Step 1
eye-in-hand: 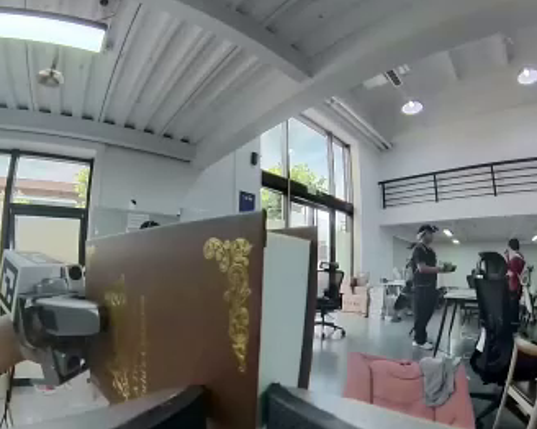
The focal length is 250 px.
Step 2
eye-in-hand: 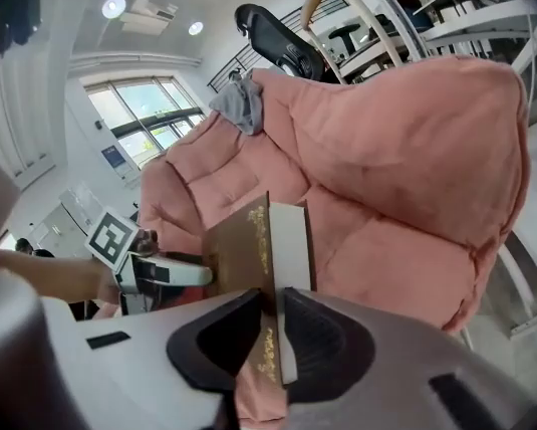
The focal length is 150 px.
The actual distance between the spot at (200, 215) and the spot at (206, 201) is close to five centimetres.
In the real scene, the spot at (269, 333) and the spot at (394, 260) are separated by fourteen centimetres, point to point.
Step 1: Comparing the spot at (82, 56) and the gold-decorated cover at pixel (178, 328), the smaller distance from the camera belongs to the gold-decorated cover at pixel (178, 328).
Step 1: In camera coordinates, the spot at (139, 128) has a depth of two hundred sixty-nine centimetres.
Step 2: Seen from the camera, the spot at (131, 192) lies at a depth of two hundred eleven centimetres.
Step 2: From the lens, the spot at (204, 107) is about four hundred forty-seven centimetres away.
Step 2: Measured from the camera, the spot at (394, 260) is twelve centimetres away.
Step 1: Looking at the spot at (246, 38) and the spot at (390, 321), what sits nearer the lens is the spot at (246, 38).
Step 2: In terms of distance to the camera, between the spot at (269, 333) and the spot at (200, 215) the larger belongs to the spot at (200, 215).
